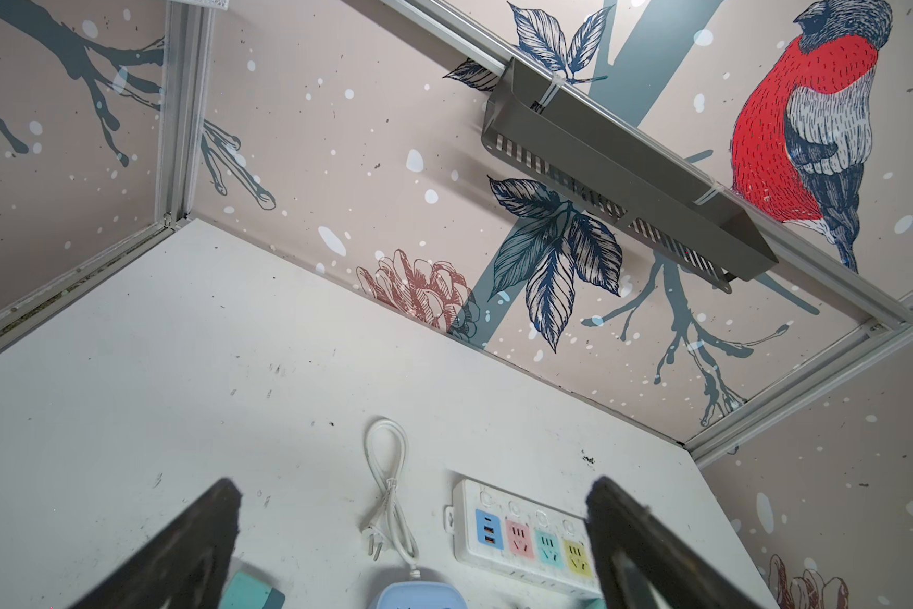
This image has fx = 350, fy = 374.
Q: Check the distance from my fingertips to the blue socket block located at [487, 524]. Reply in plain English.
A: Around 38.1 cm, I'd say.
